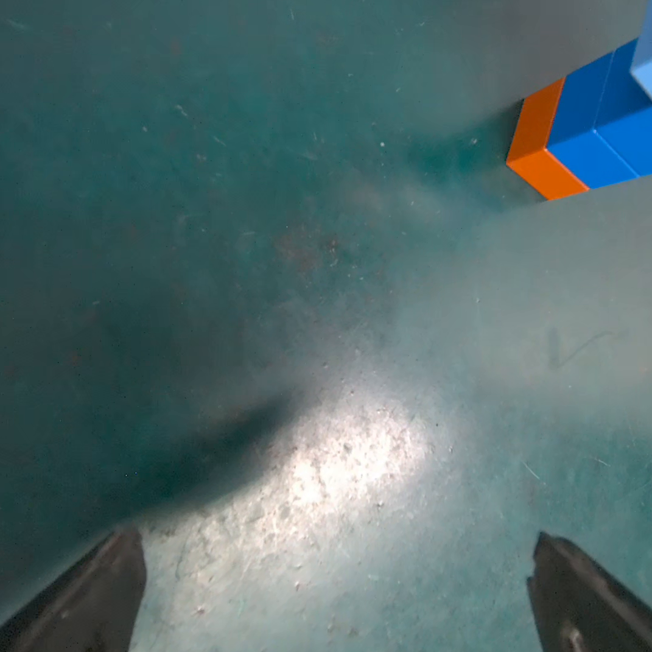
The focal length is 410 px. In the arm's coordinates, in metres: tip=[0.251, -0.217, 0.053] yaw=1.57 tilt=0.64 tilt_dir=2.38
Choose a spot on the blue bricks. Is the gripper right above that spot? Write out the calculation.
Blue bricks: pixel (609, 127)
Going straight down, the gripper lands at: (281, 496)
Offset right in the picture ≈ 0.100 m
Offset up in the picture ≈ 0.112 m
Picture right, in the arm's axes = (cos(yaw), sin(yaw)) = (cos(1.57), sin(1.57)) = (0.001, 1.000)
Picture up, in the arm's axes = (-sin(yaw), cos(yaw)) = (-1.000, 0.001)
Move = offset right × picture right + offset up × picture up = 0.100 × (0.001, 1.000) + 0.112 × (-1.000, 0.001) = (-0.112, 0.100) m
Goal = tip + move = (0.251, -0.217) + (-0.112, 0.100) = (0.139, -0.117) m
Length of the move = √((-0.112)² + 0.100²) = 0.150 m
Lined up (within 0.02 m)? 0.150 ≥ 0.02, so no
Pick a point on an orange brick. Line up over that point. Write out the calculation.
Orange brick: pixel (539, 148)
Going straight down, the gripper lands at: (281, 496)
Offset right in the picture ≈ 0.098 m
Offset up in the picture ≈ 0.115 m
Picture right, in the arm's axes = (cos(yaw), sin(yaw)) = (cos(1.57), sin(1.57)) = (0.001, 1.000)
Picture up, in the arm's axes = (-sin(yaw), cos(yaw)) = (-1.000, 0.001)
Move = offset right × picture right + offset up × picture up = 0.098 × (0.001, 1.000) + 0.115 × (-1.000, 0.001) = (-0.115, 0.098) m
Goal = tip + move = (0.251, -0.217) + (-0.115, 0.098) = (0.136, -0.119) m
Length of the move = √((-0.115)² + 0.098²) = 0.151 m
Lined up to begin with (within 0.02 m)? 0.151 ≥ 0.02, so no
